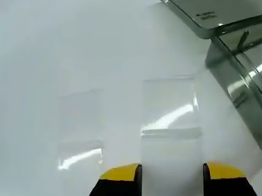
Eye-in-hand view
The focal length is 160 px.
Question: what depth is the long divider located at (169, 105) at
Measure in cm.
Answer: 14.2 cm

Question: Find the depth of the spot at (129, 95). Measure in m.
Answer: 0.154 m

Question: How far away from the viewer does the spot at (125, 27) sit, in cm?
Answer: 19.1 cm

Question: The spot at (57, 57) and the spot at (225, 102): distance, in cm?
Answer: 20.5 cm

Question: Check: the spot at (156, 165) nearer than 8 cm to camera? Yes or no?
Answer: No

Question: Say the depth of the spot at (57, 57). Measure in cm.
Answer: 19.5 cm

